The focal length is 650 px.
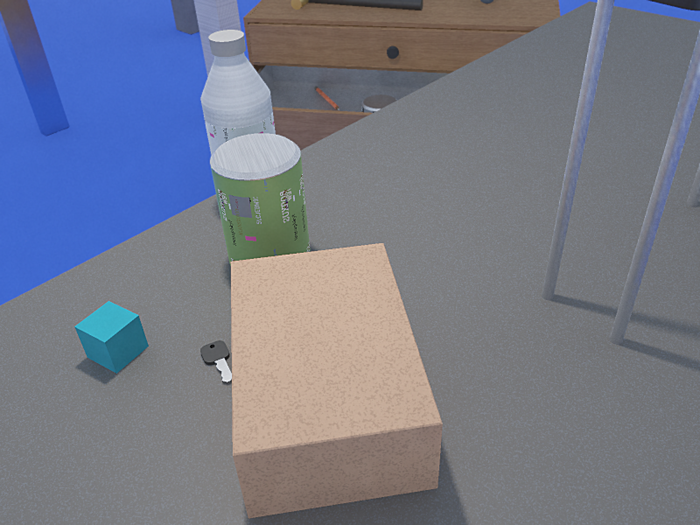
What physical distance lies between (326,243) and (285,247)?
0.070 metres

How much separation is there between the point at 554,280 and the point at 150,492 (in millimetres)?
339

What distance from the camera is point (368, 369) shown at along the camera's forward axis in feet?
1.301

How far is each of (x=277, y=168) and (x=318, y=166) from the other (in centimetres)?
22.2

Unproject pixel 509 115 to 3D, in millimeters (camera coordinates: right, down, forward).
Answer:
(199, -184, 808)

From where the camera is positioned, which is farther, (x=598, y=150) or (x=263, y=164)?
(x=598, y=150)

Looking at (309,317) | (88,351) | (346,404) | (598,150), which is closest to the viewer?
(346,404)

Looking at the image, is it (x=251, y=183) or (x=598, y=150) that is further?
(x=598, y=150)

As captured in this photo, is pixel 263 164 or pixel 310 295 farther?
pixel 263 164

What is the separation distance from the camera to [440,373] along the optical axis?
47.7 cm

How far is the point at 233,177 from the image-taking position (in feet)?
1.650

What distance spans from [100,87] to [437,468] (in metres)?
2.472

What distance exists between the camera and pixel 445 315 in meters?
0.526

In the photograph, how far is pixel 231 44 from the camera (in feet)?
1.785

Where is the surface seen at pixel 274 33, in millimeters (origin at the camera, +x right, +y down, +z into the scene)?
(-172, -521, 1473)

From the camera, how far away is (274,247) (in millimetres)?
543

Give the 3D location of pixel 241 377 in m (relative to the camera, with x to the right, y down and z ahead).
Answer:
(-0.066, 0.070, 0.395)

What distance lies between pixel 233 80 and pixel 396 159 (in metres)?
0.235

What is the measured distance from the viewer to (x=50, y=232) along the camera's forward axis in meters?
1.731

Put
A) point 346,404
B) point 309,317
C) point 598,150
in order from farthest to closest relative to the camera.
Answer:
point 598,150
point 309,317
point 346,404

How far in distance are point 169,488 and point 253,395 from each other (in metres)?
0.090

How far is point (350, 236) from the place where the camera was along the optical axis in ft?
2.025

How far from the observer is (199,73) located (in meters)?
2.569
